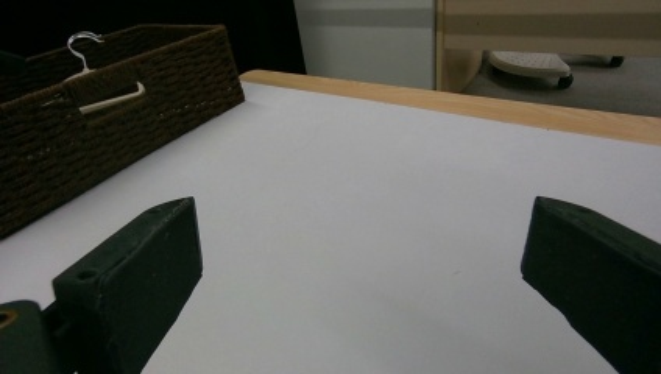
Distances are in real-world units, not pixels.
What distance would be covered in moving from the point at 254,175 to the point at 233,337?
0.193 m

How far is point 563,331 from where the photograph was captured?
0.199m

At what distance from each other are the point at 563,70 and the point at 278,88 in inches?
61.27

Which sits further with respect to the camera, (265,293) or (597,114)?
(597,114)

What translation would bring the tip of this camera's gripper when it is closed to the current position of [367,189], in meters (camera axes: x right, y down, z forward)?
(0.028, -0.004, 0.220)

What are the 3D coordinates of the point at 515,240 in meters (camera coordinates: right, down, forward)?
(0.140, 0.041, 0.255)

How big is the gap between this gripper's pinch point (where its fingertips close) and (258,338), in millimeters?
162

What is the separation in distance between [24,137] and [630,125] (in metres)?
0.656

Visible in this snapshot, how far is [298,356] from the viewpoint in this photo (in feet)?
0.707

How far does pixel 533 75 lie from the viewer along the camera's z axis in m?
1.618

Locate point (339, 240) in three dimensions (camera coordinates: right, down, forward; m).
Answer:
(0.008, 0.046, 0.287)

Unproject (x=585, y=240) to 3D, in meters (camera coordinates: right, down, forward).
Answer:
(0.056, 0.012, 0.074)

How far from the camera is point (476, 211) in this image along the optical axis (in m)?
0.286

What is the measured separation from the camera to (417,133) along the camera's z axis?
39.7cm

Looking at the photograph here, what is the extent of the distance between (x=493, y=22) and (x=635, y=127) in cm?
109.4

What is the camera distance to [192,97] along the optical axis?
492 millimetres

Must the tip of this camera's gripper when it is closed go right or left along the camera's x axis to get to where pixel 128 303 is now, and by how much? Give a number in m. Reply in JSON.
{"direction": "left", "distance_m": 0.047}

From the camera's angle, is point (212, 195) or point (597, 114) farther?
point (597, 114)

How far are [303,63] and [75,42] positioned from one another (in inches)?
50.80

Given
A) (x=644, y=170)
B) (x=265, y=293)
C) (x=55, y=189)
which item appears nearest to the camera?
(x=265, y=293)

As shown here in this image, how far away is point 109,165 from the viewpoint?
429 mm

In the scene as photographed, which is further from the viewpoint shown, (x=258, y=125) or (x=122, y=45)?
(x=122, y=45)

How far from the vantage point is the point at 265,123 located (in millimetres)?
483

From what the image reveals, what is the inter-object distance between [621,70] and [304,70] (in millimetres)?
1561

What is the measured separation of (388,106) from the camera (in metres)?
0.461

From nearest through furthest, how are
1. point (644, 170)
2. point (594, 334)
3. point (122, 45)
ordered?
point (594, 334) → point (644, 170) → point (122, 45)

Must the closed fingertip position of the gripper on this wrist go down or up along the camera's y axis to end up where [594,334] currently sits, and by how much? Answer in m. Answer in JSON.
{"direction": "down", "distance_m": 0.026}
